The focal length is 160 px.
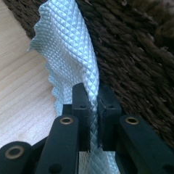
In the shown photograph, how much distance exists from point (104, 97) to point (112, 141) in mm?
23

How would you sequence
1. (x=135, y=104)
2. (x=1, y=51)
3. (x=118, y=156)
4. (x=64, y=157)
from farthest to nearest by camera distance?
(x=1, y=51)
(x=135, y=104)
(x=118, y=156)
(x=64, y=157)

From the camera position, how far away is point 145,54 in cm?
9.3

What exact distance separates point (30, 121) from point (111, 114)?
4.19 inches

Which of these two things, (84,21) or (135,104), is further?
(135,104)

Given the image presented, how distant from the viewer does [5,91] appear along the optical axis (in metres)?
0.164

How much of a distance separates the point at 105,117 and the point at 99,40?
4.7 cm

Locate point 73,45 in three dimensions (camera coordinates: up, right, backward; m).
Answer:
(0.025, -0.008, -0.095)

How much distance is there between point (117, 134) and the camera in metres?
0.079

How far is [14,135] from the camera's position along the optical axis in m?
0.148

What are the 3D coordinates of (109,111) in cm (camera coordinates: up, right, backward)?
(-1.2, 1.1, -7.8)

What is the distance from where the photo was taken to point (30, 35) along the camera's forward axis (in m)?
0.191

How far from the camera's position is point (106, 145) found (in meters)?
0.082

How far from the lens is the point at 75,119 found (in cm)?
7.2

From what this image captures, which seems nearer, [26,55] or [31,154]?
[31,154]

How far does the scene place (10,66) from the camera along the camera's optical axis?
0.580 ft

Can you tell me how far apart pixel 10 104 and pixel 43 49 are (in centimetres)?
6.8
